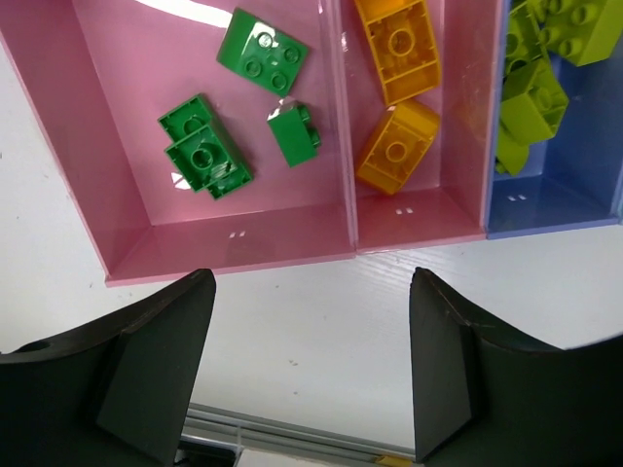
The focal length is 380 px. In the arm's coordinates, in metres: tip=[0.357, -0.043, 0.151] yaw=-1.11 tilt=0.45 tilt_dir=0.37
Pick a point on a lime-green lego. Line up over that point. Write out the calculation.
Lime-green lego: pixel (535, 102)
Going straight down, the gripper lands at: (295, 180)
Gap right in the picture ≈ 0.131 m
Gap up in the picture ≈ 0.059 m
Picture right, in the arm's axes = (cos(yaw), sin(yaw)) = (cos(-1.11), sin(-1.11)) = (0.445, -0.896)
Picture up, in the arm's axes = (-sin(yaw), cos(yaw)) = (0.896, 0.445)
Move = gap right × picture right + gap up × picture up = 0.131 × (0.445, -0.896) + 0.059 × (0.896, 0.445) = (0.111, -0.091) m
Goal = tip + move = (0.357, -0.043) + (0.111, -0.091) = (0.468, -0.134) m
Length of the move = √(0.111² + (-0.091)²) = 0.144 m
Already lined up (within 0.02 m)? 0.144 ≥ 0.02, so no
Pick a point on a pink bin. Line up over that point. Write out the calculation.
Pink bin: pixel (104, 67)
Going straight down, the gripper lands at: (295, 180)
Gap right in the picture ≈ -0.118 m
Gap up in the picture ≈ 0.075 m
Picture right, in the arm's axes = (cos(yaw), sin(yaw)) = (cos(-1.11), sin(-1.11)) = (0.445, -0.896)
Picture up, in the arm's axes = (-sin(yaw), cos(yaw)) = (0.896, 0.445)
Move = gap right × picture right + gap up × picture up = -0.118 × (0.445, -0.896) + 0.075 × (0.896, 0.445) = (0.015, 0.139) m
Goal = tip + move = (0.357, -0.043) + (0.015, 0.139) = (0.372, 0.096) m
Length of the move = √(0.015² + 0.139²) = 0.140 m
Already lined up (within 0.02 m)? 0.140 ≥ 0.02, so no
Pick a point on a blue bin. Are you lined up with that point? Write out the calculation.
Blue bin: pixel (568, 185)
Going straight down, the gripper lands at: (295, 180)
Gap right in the picture ≈ 0.177 m
Gap up in the picture ≈ 0.006 m
Picture right, in the arm's axes = (cos(yaw), sin(yaw)) = (cos(-1.11), sin(-1.11)) = (0.445, -0.896)
Picture up, in the arm's axes = (-sin(yaw), cos(yaw)) = (0.896, 0.445)
Move = gap right × picture right + gap up × picture up = 0.177 × (0.445, -0.896) + 0.006 × (0.896, 0.445) = (0.084, -0.156) m
Goal = tip + move = (0.357, -0.043) + (0.084, -0.156) = (0.441, -0.199) m
Length of the move = √(0.084² + (-0.156)²) = 0.177 m
Lined up (within 0.02 m)? 0.177 ≥ 0.02, so no
